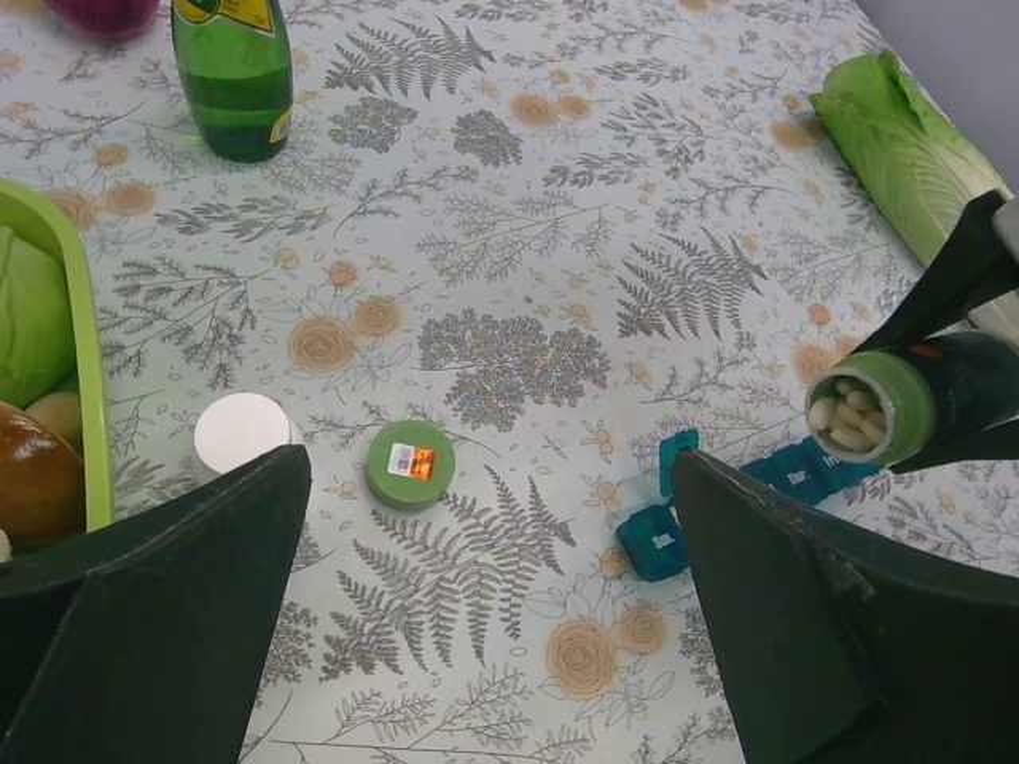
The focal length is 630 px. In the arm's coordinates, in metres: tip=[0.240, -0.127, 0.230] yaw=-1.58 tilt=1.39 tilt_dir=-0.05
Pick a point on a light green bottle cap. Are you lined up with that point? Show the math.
Light green bottle cap: pixel (411, 457)
Spot straight below the gripper: (389, 609)
Offset right in the image: about 0.002 m
Offset up in the image: about 0.078 m
Image right, in the arm's axes = (cos(yaw), sin(yaw)) = (cos(-1.58), sin(-1.58)) = (-0.009, -1.000)
Image up, in the arm's axes = (-sin(yaw), cos(yaw)) = (1.000, -0.009)
Move = offset right * image right + offset up * image up = 0.002 * (-0.009, -1.000) + 0.078 * (1.000, -0.009) = (0.078, -0.003) m
New position = tip + move = (0.240, -0.127) + (0.078, -0.003) = (0.318, -0.130) m
Length of the move = sqrt(0.078^2 + (-0.003)^2) = 0.078 m
Lined up (within 0.02 m)? 0.078 >= 0.02, so no
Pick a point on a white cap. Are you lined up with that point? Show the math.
White cap: pixel (242, 425)
Spot straight below the gripper: (389, 609)
Offset right in the image: about -0.078 m
Offset up in the image: about 0.056 m
Image right, in the arm's axes = (cos(yaw), sin(yaw)) = (cos(-1.58), sin(-1.58)) = (-0.009, -1.000)
Image up, in the arm's axes = (-sin(yaw), cos(yaw)) = (1.000, -0.009)
Move = offset right * image right + offset up * image up = -0.078 * (-0.009, -1.000) + 0.056 * (1.000, -0.009) = (0.057, 0.077) m
New position = tip + move = (0.240, -0.127) + (0.057, 0.077) = (0.297, -0.050) m
Length of the move = sqrt(0.057^2 + 0.077^2) = 0.096 m
Lined up (within 0.02 m)? 0.096 >= 0.02, so no
